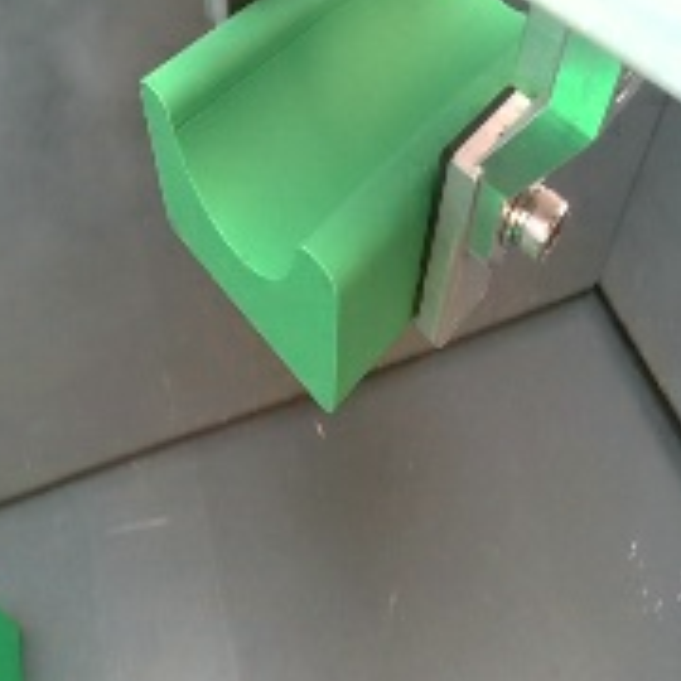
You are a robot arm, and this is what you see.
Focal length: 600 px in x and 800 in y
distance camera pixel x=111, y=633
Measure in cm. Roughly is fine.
26

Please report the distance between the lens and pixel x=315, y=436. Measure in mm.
314

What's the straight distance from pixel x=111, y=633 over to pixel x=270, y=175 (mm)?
195

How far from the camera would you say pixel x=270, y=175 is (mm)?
144

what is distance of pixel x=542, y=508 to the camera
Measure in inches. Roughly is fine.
12

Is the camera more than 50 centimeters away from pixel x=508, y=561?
No.

